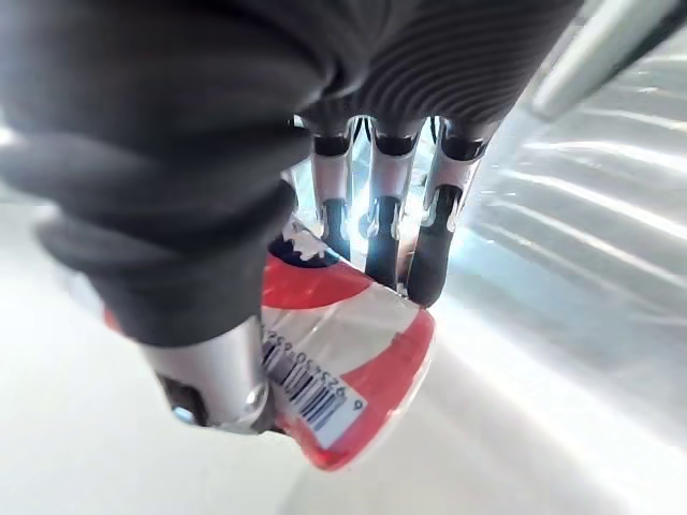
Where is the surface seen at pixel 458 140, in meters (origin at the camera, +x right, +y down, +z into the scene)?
(0.041, -0.043, 0.107)

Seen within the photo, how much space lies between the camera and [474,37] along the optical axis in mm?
62

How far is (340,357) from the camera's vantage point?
0.306 ft

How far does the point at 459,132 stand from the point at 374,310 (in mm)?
62

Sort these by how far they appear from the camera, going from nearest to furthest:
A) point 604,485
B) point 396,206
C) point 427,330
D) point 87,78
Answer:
point 87,78 → point 427,330 → point 396,206 → point 604,485

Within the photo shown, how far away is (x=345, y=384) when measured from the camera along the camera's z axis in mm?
90

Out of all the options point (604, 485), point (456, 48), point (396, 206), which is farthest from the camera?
point (604, 485)

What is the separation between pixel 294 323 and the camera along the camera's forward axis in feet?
0.33

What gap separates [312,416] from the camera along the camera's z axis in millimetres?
88

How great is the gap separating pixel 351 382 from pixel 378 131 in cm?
8.6

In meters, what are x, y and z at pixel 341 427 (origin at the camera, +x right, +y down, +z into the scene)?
(0.002, 0.041, 0.087)

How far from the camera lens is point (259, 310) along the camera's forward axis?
7.3 centimetres

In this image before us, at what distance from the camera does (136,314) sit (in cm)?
6.1

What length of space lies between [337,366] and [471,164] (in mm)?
84

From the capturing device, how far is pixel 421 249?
13.8cm

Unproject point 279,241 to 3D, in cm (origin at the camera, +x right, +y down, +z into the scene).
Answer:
(-1.9, -1.0, 11.6)

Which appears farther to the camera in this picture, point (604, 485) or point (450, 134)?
point (604, 485)

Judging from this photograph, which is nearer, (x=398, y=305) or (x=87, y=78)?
(x=87, y=78)

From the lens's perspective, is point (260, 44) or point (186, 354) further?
point (186, 354)

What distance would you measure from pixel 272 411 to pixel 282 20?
0.09 metres

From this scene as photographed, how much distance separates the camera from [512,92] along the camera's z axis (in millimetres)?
81

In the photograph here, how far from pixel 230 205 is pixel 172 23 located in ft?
0.08

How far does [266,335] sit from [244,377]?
22 mm
